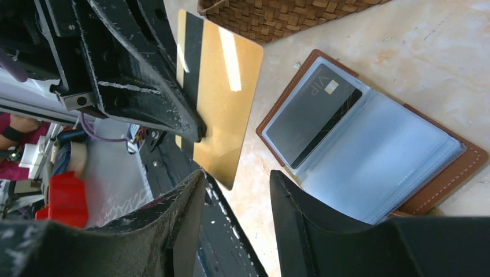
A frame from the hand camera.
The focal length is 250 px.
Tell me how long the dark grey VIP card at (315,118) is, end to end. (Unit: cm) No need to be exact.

9 cm.

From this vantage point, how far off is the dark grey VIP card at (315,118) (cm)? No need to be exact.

22 cm.

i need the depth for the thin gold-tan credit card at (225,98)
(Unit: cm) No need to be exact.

12 cm.

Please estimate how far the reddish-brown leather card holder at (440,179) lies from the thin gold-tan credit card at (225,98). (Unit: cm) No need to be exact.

14 cm.

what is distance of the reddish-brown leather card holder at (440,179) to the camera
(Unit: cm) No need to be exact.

15 cm.

